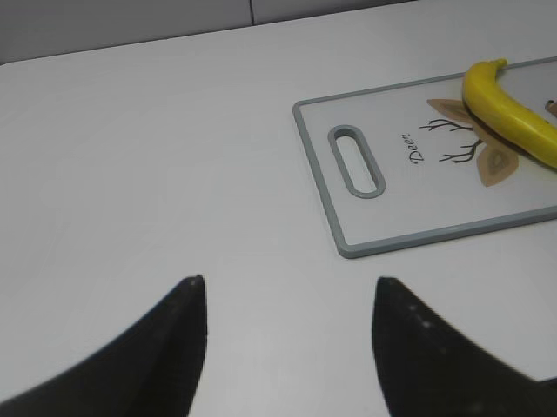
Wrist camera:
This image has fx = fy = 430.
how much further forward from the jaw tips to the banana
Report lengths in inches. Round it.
13 inches
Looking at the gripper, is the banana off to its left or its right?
right
